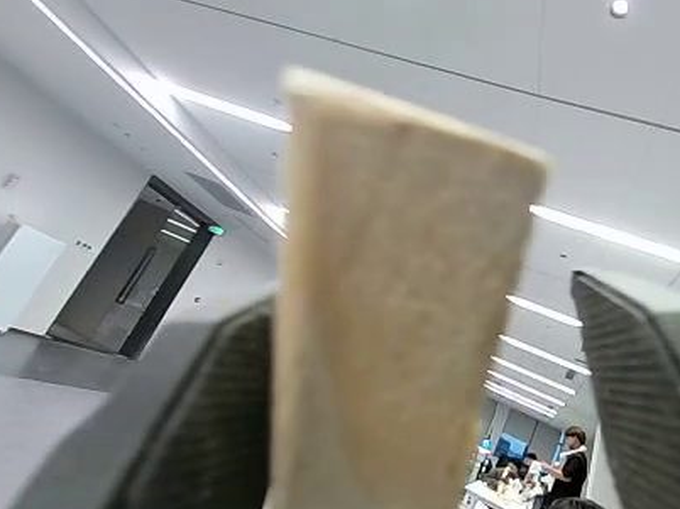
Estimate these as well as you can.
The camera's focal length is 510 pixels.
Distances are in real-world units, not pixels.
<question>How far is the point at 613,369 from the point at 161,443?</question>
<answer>6.7 cm</answer>
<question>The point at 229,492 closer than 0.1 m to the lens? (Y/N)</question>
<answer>Y</answer>
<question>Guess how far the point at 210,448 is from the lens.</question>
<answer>6.7 cm</answer>
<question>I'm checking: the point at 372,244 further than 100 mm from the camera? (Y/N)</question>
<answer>N</answer>
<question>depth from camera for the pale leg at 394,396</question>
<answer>7.6 cm</answer>
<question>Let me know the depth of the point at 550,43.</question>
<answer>199.6 cm</answer>
